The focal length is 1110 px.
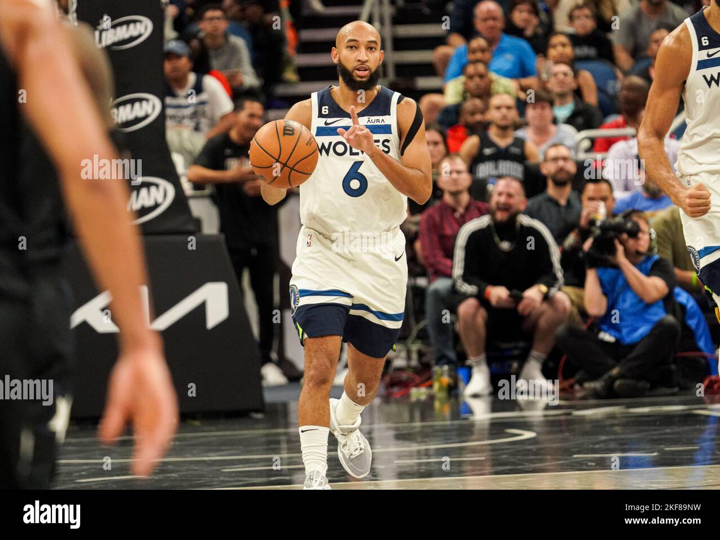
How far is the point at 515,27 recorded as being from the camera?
14403mm

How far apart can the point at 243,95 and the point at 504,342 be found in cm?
432

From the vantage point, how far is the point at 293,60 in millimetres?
15580

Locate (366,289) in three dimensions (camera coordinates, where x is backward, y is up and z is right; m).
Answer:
(-5.94, -0.10, 0.03)

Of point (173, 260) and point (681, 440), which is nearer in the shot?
point (681, 440)

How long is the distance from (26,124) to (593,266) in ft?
27.3

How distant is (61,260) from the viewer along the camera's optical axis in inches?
98.9

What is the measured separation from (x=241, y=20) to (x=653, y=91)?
10.4 metres

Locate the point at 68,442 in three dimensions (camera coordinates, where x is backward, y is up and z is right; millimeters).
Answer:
(-8332, -1290, -2183)

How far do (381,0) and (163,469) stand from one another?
10812 mm

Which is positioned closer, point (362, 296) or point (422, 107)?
point (362, 296)

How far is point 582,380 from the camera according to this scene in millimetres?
10426

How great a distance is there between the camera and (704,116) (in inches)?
214

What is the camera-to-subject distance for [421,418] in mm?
9257

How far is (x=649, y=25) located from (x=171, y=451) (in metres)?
9.08

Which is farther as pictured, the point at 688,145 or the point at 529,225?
the point at 529,225

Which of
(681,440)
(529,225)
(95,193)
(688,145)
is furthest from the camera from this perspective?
(529,225)

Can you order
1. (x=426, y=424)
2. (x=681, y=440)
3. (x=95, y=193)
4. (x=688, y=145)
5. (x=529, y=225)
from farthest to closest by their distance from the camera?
(x=529, y=225), (x=426, y=424), (x=681, y=440), (x=688, y=145), (x=95, y=193)

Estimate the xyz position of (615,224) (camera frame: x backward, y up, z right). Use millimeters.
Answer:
(-9840, 402, 2255)

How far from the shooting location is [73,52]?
7.50 ft

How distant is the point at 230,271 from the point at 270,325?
215 cm

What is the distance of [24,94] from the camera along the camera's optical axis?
219cm

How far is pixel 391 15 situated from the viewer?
16546 millimetres
